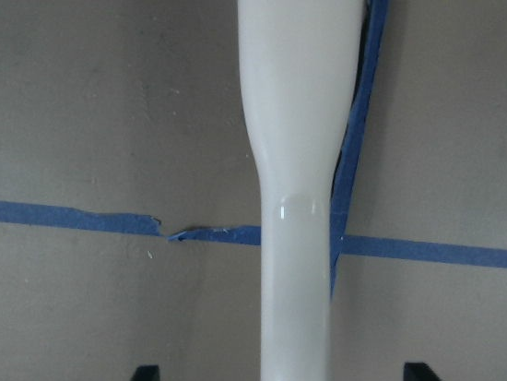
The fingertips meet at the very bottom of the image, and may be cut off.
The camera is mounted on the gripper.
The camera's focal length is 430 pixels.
The lateral offset of the brush handle at (298, 43) from the gripper fingertips is 0.003 meters right.
In the gripper's frame, the brush handle at (298, 43) sits relative to its pointing line, up or down, at 0.115 meters up.
